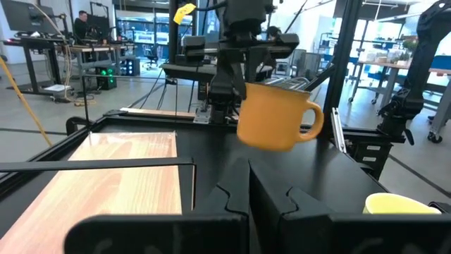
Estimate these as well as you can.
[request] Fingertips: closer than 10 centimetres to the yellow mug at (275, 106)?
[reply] no
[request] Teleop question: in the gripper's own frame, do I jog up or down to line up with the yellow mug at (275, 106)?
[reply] down
